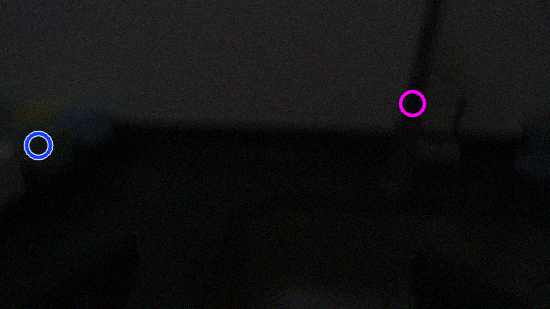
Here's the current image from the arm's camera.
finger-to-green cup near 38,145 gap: 42.3cm
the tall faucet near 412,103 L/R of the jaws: Right
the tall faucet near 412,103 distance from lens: 35.3cm
